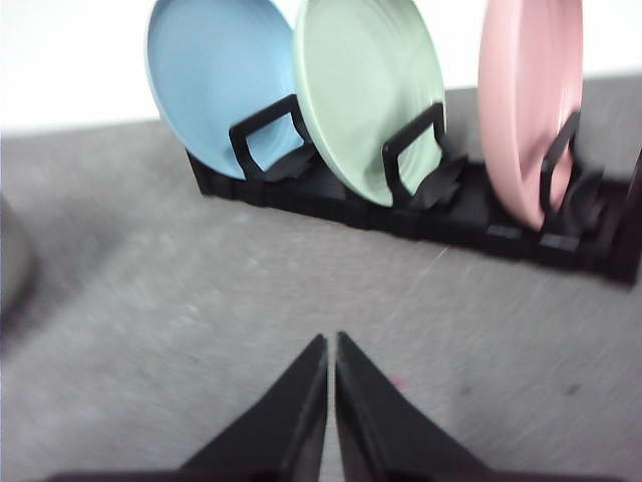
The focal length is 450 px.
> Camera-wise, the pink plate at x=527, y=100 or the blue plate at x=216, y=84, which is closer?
pink plate
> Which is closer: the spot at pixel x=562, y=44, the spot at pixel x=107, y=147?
spot at pixel x=562, y=44
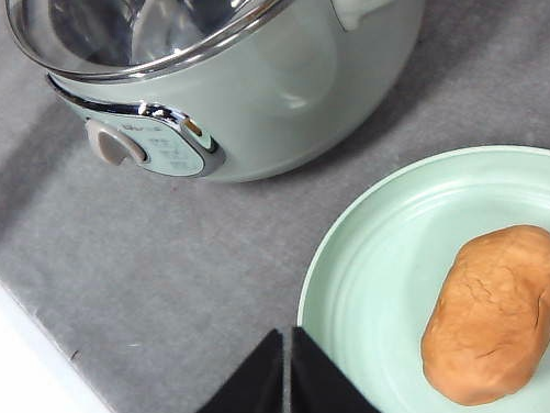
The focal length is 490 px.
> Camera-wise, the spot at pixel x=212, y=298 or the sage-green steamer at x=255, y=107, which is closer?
sage-green steamer at x=255, y=107
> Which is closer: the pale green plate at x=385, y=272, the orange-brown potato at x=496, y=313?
orange-brown potato
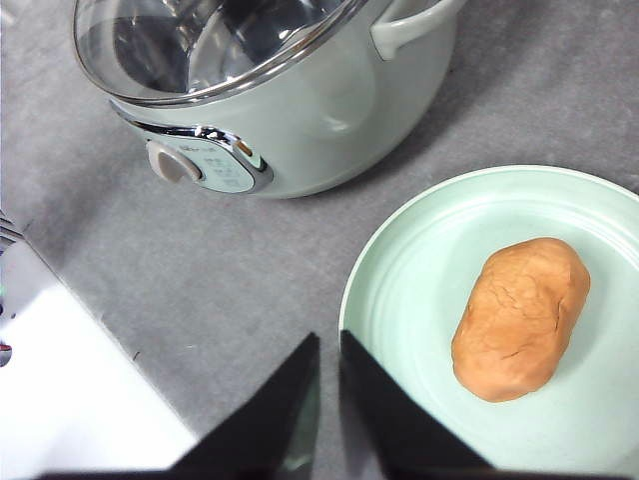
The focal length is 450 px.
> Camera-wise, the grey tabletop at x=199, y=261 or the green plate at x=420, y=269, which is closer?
green plate
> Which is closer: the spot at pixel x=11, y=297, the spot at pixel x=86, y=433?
spot at pixel x=86, y=433
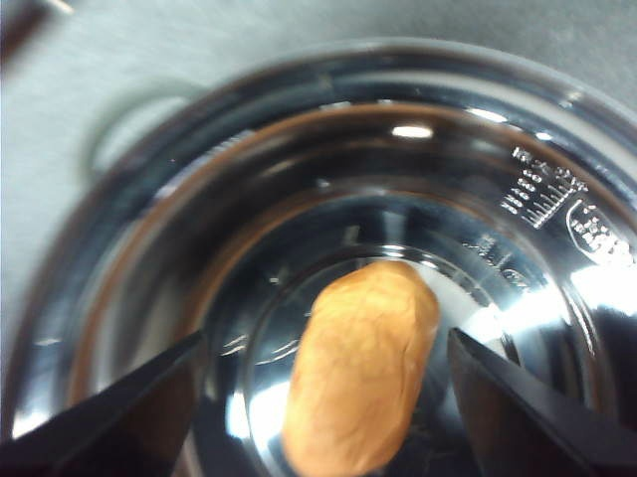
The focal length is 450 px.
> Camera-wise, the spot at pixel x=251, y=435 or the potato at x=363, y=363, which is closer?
potato at x=363, y=363
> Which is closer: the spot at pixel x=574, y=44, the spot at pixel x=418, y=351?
spot at pixel x=418, y=351
